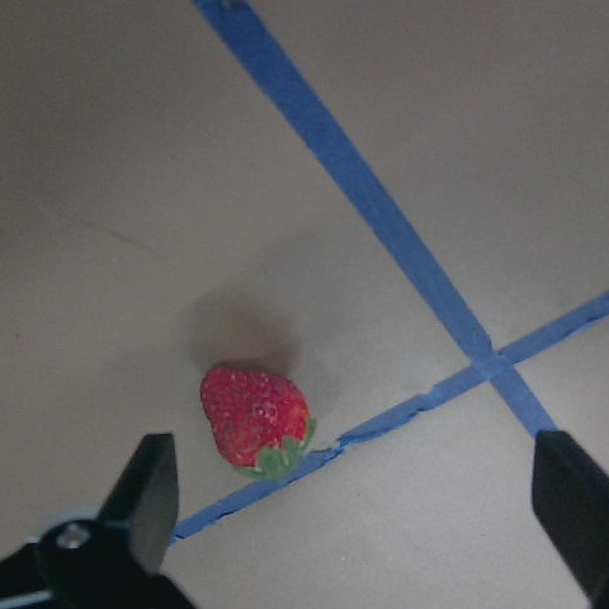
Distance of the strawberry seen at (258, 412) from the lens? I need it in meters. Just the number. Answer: 0.178
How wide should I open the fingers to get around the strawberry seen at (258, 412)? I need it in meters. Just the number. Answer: 0.030
